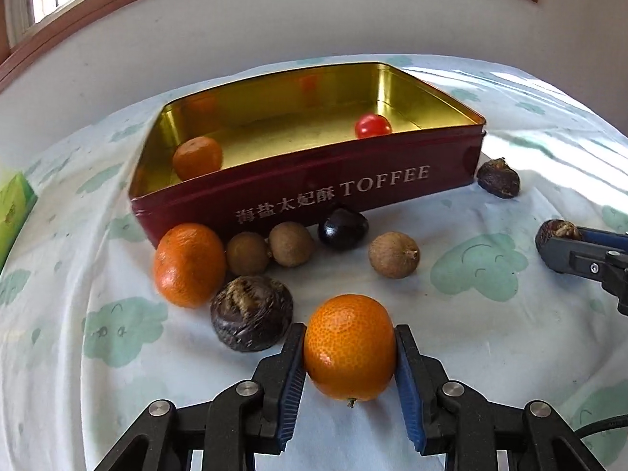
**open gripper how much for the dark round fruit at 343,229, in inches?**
0.9 in

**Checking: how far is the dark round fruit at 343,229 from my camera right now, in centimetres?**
15.4 cm

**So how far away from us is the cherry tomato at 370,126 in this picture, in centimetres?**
21.9 cm

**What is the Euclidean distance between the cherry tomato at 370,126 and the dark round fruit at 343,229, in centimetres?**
11.1 cm

